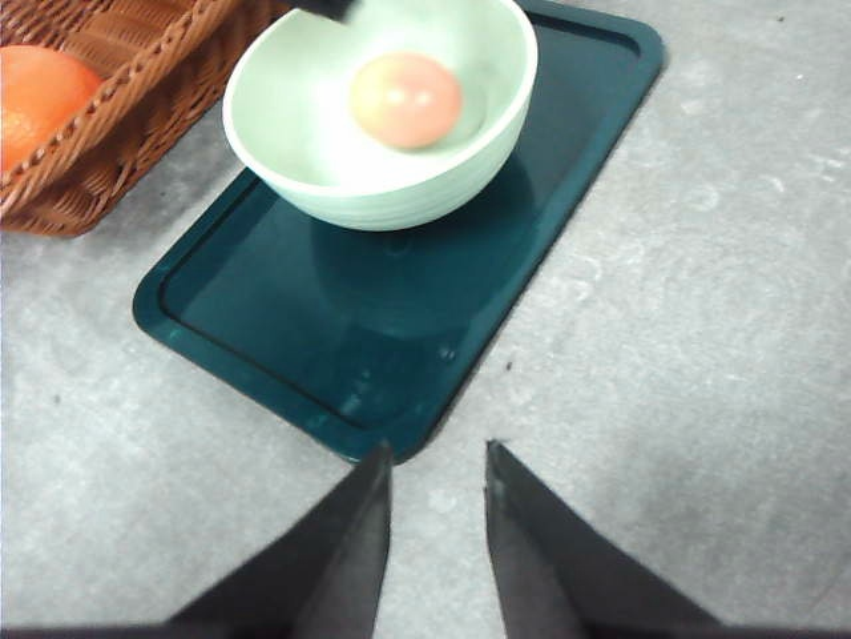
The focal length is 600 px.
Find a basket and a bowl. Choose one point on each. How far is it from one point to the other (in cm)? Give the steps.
Basket: at (166, 53), depth ≈ 28.4 cm
Bowl: at (290, 127), depth ≈ 28.3 cm
Gap across the image ≈ 6.7 cm
Depth gap = 28.4 - 28.3 = 0.1 cm
Straight-line distance = √(gap across the image² + depth gap²) = √(6.7² + 0.1²) = 6.7 cm
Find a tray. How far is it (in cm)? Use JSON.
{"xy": [353, 332], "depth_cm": 26.1}
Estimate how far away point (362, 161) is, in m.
0.30
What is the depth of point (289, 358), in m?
0.26
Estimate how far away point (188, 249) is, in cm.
29.6
